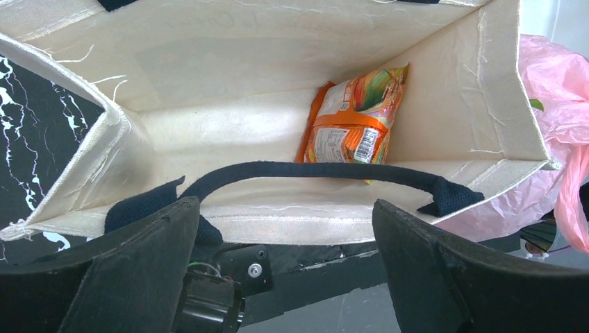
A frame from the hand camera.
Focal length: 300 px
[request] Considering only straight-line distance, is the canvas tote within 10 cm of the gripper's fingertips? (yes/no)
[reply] no
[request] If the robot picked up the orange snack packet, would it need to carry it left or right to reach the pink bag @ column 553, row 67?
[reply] right
